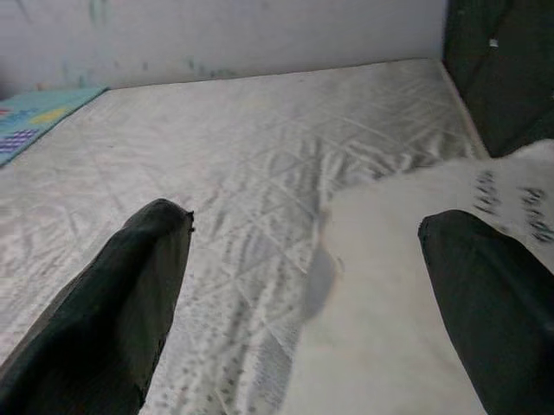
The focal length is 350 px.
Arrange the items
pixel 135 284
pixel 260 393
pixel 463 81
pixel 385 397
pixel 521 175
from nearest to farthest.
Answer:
pixel 135 284 → pixel 385 397 → pixel 521 175 → pixel 260 393 → pixel 463 81

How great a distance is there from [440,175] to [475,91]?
441 millimetres

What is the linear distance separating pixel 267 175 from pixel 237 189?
0.073m

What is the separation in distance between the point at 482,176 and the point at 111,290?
1.373 feet

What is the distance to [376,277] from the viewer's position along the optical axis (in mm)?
308

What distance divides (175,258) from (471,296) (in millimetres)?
70

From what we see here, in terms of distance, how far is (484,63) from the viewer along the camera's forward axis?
69.6 cm

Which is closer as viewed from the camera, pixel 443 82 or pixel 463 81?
pixel 463 81

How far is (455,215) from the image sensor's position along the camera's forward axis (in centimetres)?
9.3

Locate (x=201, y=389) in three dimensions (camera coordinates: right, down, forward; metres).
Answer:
(-0.092, 0.223, 0.428)

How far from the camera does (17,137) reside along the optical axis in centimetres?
114.8

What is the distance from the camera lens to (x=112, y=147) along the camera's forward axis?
3.195 ft

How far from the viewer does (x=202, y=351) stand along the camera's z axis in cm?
46.4

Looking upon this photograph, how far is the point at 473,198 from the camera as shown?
36.1cm

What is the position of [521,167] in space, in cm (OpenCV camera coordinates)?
(27.1, -4.2, 39.3)

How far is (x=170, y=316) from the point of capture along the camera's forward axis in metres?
0.088

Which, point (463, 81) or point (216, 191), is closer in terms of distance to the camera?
point (216, 191)
